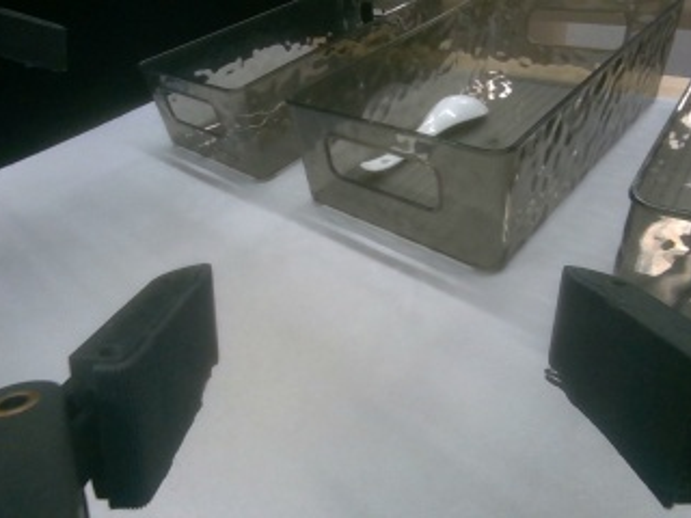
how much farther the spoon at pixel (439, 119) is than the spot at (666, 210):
0.208 meters
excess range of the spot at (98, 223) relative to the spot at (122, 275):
0.053 meters
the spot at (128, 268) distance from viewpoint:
0.315 meters
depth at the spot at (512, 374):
0.210 meters
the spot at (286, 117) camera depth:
0.362 meters
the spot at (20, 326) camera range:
0.286 meters
